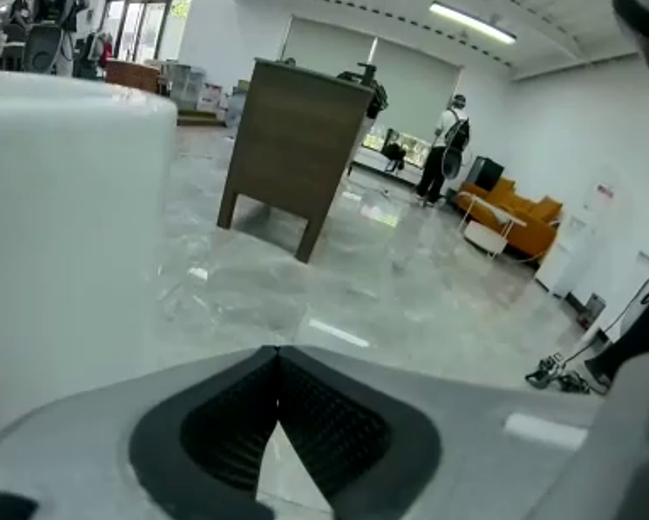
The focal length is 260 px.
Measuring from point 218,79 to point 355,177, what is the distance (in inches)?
145.45

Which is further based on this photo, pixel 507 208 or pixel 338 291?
pixel 507 208

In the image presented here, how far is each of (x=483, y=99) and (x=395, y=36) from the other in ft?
6.943

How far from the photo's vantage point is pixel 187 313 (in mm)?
680

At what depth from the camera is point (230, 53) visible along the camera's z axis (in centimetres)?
392.3

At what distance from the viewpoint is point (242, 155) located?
96.6cm

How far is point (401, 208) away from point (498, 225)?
128.6 centimetres

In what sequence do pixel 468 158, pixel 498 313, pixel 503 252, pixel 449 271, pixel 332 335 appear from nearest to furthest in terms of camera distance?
pixel 332 335
pixel 498 313
pixel 449 271
pixel 503 252
pixel 468 158

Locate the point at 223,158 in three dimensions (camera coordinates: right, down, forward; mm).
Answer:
(-977, -988, 2238)

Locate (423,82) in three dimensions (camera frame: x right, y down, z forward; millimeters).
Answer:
(2106, -3381, 4281)

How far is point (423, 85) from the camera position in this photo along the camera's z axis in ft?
14.155

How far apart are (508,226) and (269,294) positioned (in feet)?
9.751

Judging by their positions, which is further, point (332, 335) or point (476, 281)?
point (476, 281)

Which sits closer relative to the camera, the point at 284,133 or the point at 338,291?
the point at 284,133

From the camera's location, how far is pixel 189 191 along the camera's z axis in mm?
1348

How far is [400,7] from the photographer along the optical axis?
3153 millimetres

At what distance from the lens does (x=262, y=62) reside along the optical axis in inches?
30.68

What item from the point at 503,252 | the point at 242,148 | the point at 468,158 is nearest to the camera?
the point at 242,148

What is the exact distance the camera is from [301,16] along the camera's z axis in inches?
143.07

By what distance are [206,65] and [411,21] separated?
4280 millimetres

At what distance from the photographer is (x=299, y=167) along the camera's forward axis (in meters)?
0.969

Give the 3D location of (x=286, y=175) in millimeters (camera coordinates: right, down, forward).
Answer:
(-150, -341, 991)

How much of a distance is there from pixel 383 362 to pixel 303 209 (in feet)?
2.131
